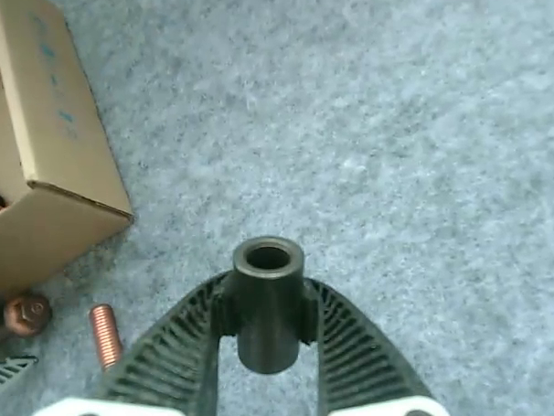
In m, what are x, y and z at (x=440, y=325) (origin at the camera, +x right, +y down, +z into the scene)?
(0.055, 0.040, 0.138)

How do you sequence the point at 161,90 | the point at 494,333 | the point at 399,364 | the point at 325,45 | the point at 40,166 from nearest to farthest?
the point at 399,364
the point at 494,333
the point at 40,166
the point at 325,45
the point at 161,90

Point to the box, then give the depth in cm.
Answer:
(46, 160), 16.3 cm

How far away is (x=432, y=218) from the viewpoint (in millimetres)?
147

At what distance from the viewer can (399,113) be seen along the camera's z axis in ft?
0.529

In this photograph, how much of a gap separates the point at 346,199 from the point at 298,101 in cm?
5.0

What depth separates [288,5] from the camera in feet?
0.633

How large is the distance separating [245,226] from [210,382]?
91 millimetres

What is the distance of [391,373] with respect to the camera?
8.4 cm

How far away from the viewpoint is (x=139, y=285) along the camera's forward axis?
0.187 metres

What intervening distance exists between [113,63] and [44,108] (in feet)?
0.197

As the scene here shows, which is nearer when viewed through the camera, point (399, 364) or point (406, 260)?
point (399, 364)

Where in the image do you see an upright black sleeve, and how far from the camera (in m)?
[268, 306], 0.105 m

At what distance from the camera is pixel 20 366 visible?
190 millimetres

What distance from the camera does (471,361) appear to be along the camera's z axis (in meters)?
0.133

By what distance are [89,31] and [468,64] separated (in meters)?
0.206

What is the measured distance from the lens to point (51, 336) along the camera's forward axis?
0.199 meters

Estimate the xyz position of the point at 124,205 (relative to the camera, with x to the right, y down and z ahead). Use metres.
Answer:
(-0.071, -0.001, 0.195)
